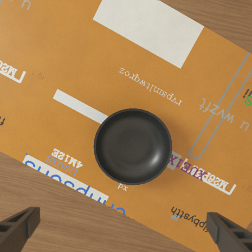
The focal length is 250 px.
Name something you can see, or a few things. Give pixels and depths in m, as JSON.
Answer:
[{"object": "bowl", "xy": [133, 146], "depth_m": 0.342}]

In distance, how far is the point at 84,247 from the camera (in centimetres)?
36.9

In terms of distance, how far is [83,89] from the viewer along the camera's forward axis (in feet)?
1.105

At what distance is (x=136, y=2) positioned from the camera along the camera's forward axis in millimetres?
320

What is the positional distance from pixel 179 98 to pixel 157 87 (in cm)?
3.4

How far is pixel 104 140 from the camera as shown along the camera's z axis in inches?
13.20

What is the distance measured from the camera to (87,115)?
342mm

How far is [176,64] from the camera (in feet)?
1.081

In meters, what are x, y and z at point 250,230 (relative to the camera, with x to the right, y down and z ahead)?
(0.183, 0.153, 0.360)

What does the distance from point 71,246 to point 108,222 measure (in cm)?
6.8

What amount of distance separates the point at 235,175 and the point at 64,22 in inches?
12.37

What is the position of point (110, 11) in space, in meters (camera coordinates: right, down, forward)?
(-0.020, -0.148, 0.322)

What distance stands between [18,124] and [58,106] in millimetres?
63

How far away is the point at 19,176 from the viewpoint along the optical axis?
357 millimetres

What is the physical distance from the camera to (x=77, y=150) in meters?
0.349
